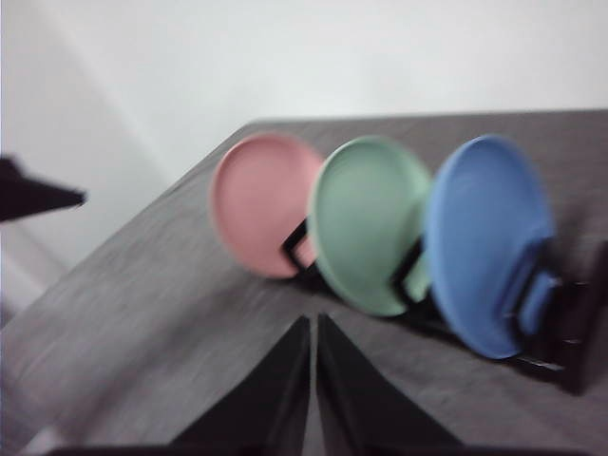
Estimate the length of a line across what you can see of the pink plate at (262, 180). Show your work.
Physical size ≈ 18.8 cm
Edge pixels: (245, 266), (275, 134)
Size in pixels = √((275 − 245)² + (266 − 134)²) = 135 px
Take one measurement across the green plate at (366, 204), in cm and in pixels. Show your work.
Physical size ≈ 18.9 cm
Edge pixels: (348, 301), (380, 137)
Size in pixels = √((380 − 348)² + (301 − 137)²) = 167 px
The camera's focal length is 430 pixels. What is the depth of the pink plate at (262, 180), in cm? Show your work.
Depth = focal length × physical size ÷ size in pixels = 430 × 18.8 ÷ 135 = 59.9 cm
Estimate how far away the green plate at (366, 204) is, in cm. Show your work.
Depth = focal length × physical size ÷ size in pixels = 430 × 18.9 ÷ 167 = 48.7 cm
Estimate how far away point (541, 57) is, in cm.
65.4
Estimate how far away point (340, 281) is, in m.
0.434
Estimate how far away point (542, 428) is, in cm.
35.9
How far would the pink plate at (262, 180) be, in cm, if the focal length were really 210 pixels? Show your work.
Depth = focal length × physical size ÷ size in pixels = 210 × 18.8 ÷ 135 = 29.2 cm
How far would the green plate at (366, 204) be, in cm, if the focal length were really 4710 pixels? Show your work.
Depth = focal length × physical size ÷ size in pixels = 4710 × 18.9 ÷ 167 = 533.0 cm
